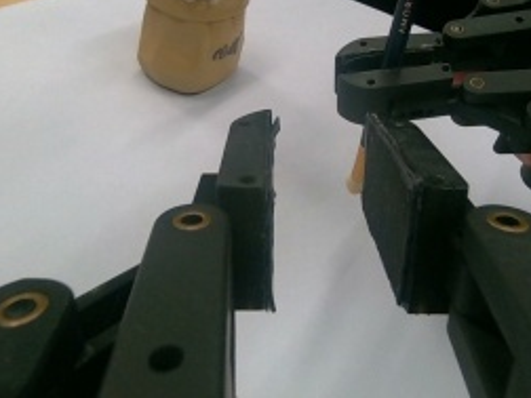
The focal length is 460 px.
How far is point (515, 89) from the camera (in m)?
0.154
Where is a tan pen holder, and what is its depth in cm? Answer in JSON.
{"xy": [192, 24], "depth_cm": 31.5}
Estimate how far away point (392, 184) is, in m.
0.085
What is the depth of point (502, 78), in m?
0.157
